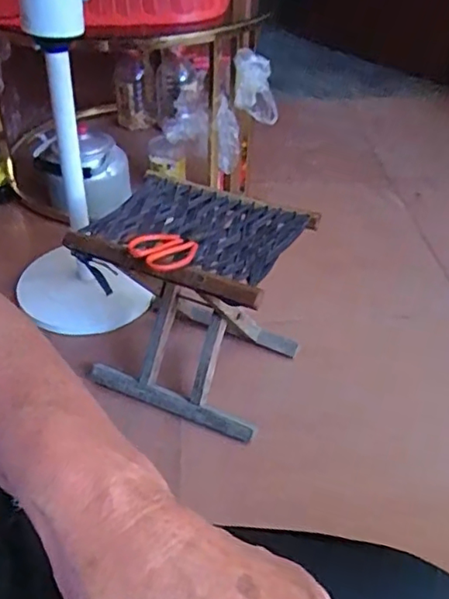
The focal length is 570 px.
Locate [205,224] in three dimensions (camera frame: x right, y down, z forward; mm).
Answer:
(-29, -116, 887)

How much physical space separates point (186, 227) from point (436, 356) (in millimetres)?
573

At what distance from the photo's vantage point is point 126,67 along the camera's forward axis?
1687 mm

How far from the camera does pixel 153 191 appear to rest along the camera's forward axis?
3.185 ft

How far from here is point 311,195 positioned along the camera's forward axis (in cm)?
162.2

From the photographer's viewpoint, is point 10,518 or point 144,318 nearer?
point 10,518

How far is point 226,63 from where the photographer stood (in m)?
1.183

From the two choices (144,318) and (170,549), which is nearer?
(170,549)

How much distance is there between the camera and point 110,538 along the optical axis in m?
0.197

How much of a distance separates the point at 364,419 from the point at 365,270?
45.9cm

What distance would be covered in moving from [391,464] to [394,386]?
20.1cm

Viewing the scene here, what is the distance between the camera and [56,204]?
54.57 inches

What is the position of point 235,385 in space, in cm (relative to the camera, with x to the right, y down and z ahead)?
(1.9, 15.8, 104.6)

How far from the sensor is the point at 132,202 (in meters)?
0.979

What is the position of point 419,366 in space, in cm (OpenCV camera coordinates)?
(37.4, 12.9, 111.4)

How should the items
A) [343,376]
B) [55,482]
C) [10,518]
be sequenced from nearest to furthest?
[55,482] < [10,518] < [343,376]

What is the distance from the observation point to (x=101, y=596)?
18.6 centimetres

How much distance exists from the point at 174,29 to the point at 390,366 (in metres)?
0.793

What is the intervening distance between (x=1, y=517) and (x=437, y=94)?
2287 millimetres

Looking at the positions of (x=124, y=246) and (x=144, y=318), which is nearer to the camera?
(x=124, y=246)

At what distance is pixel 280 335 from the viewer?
3.727 feet

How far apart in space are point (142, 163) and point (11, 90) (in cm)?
42.5

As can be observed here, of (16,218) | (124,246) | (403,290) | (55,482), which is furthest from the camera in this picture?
(16,218)
